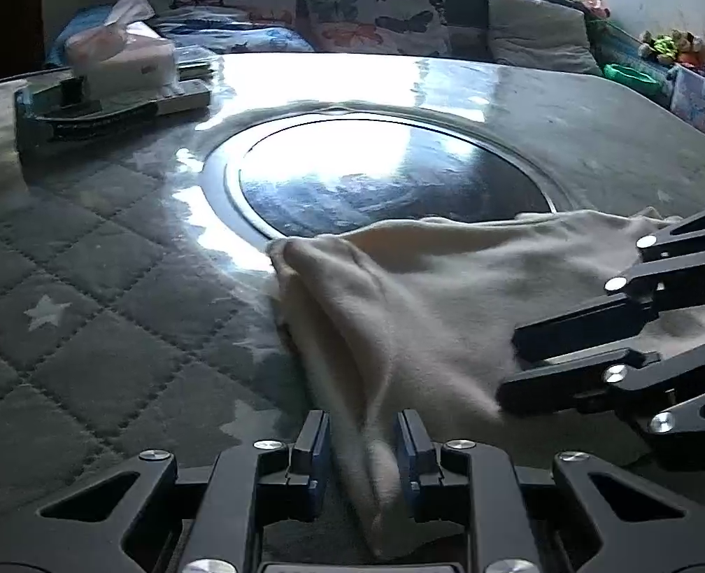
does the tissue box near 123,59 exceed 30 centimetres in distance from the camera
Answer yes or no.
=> yes
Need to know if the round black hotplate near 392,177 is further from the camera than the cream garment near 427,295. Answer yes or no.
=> yes
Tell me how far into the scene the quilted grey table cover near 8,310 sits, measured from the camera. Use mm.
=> 217 millimetres
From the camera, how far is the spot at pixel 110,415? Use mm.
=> 184 millimetres
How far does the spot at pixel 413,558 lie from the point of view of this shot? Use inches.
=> 6 inches
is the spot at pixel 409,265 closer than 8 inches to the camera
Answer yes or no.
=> no
